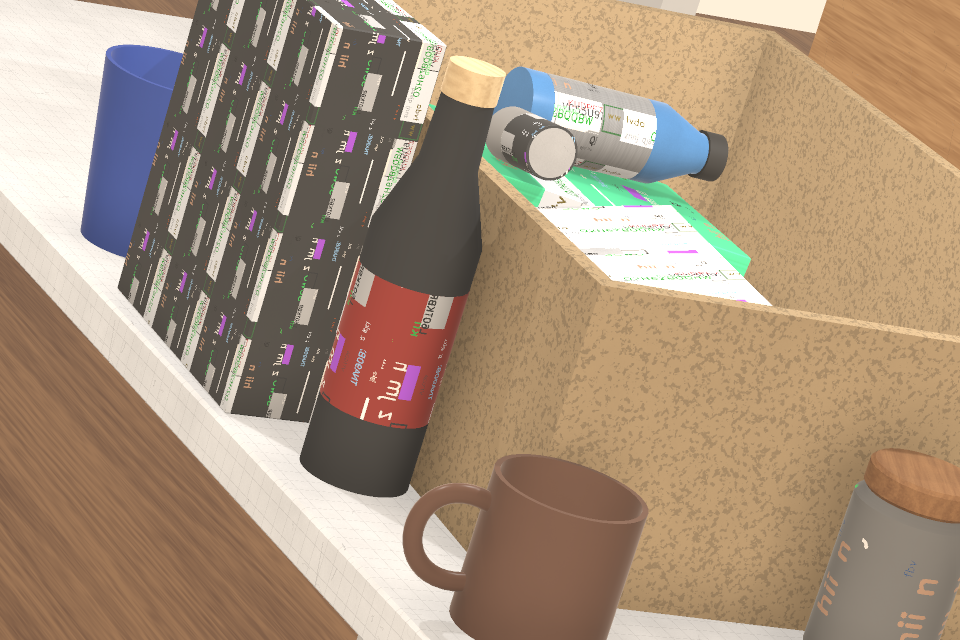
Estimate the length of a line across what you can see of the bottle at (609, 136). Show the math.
Physical span ≈ 5.0 cm
Edges: (601, 172), (621, 92)
Span in the image = √((621 - 601)² + (172 - 92)²) = 82 px
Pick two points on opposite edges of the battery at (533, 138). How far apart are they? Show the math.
Physical span ≈ 3.2 cm
Edges: (520, 168), (543, 118)
Span in the image = √((543 - 520)² + (168 - 118)²) = 55 px
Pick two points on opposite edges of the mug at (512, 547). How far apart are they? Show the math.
Physical span ≈ 11.3 cm
Edges: (403, 547), (636, 547)
Span in the image = 636 - 403 = 233 px
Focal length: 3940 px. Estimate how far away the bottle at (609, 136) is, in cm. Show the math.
Depth = focal length · physical span / span in the image = 3940 · 5.0 / 82 = 240.2 cm
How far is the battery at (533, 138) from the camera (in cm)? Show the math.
Depth = focal length · physical span / span in the image = 3940 · 3.2 / 55 = 229.2 cm
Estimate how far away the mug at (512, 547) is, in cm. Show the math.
Depth = focal length · physical span / span in the image = 3940 · 11.3 / 233 = 191.1 cm
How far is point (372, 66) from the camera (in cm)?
206.9
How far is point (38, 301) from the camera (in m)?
4.920
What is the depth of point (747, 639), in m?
2.026
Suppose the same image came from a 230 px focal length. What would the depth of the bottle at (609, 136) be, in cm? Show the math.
Depth = focal length · physical span / span in the image = 230 · 5.0 / 82 = 14.0 cm
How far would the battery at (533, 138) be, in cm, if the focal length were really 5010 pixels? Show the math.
Depth = focal length · physical span / span in the image = 5010 · 3.2 / 55 = 291.5 cm
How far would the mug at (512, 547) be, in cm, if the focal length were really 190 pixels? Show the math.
Depth = focal length · physical span / span in the image = 190 · 11.3 / 233 = 9.2 cm
